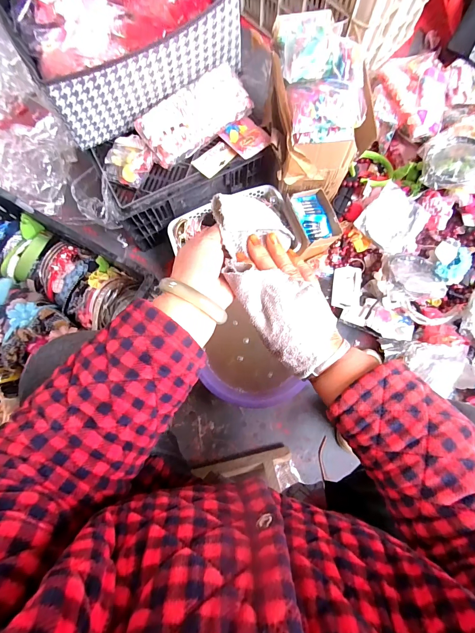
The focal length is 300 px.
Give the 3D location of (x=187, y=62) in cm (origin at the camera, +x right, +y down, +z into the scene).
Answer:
(-9.8, -49.6, 59.5)

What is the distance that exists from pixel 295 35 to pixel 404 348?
0.70m

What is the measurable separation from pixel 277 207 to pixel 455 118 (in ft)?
1.90

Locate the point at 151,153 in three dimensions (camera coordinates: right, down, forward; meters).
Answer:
(-0.181, -0.342, 0.641)

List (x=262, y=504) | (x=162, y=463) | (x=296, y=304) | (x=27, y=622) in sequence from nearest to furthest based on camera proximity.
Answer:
(x=27, y=622) < (x=262, y=504) < (x=296, y=304) < (x=162, y=463)

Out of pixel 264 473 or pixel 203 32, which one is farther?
pixel 264 473

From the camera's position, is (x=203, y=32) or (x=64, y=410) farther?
(x=203, y=32)

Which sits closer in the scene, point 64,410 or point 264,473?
point 64,410

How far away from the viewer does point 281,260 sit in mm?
328

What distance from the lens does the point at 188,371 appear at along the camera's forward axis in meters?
0.28

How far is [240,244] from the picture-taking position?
0.33 metres

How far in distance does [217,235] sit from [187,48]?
0.49 m

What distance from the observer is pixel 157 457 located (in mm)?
360

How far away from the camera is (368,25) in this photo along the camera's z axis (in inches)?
29.52

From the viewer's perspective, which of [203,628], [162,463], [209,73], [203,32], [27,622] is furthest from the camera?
[209,73]

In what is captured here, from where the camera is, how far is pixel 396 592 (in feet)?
0.63

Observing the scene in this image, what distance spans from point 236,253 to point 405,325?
57.5cm

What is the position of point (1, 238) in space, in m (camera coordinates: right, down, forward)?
(-0.511, -0.168, 0.661)

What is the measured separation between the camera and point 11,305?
635 millimetres

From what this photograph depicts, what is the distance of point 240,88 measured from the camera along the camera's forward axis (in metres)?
0.62

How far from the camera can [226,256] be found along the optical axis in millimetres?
313

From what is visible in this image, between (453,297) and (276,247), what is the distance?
68.8 centimetres

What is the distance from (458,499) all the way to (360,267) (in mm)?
668
